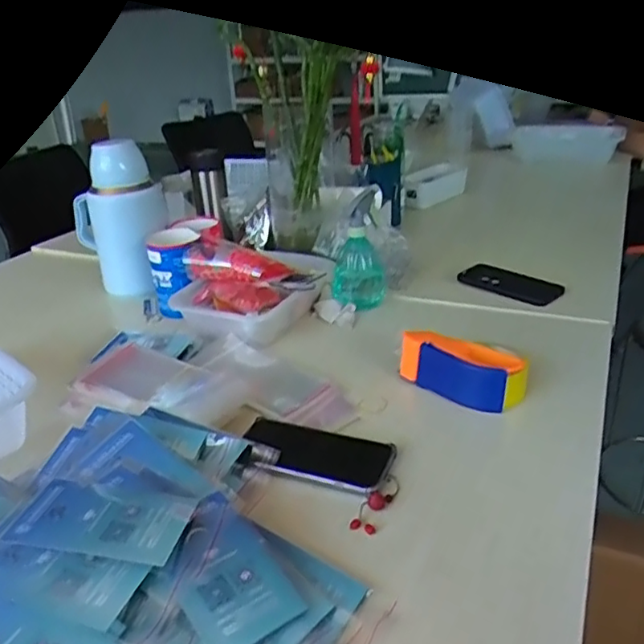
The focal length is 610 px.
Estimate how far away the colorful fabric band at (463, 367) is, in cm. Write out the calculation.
Opposite edges: (400, 357), (526, 388)
True span: about 15.5 cm
Span in pixels = sqrt((526 - 400)^2 + (388 - 357)^2) = 130 px
Distance = focal length * true span / span in pixels = 610 * 15.5 / 130 = 72.7 cm
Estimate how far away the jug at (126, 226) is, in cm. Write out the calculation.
Opposite edges: (113, 139), (129, 296)
True span: about 27.2 cm
Span in pixels = sqrt((129 - 113)^2 + (296 - 139)^2) = 158 px
Distance = focal length * true span / span in pixels = 610 * 27.2 / 158 = 105.0 cm
